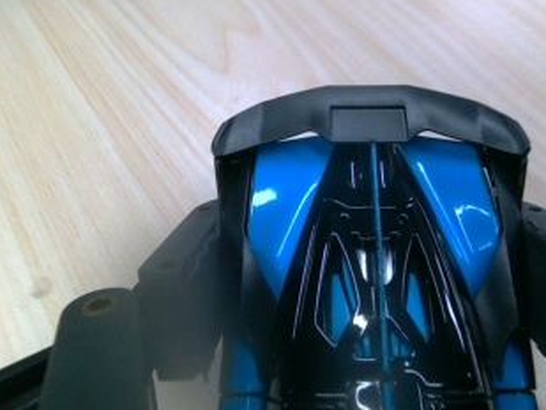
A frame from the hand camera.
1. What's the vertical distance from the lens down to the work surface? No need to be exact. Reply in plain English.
The lens's height over the work surface is 4 inches.
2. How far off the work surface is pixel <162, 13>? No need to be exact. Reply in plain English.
Relative to the work surface, the height of pixel <162, 13> is 0 inches.
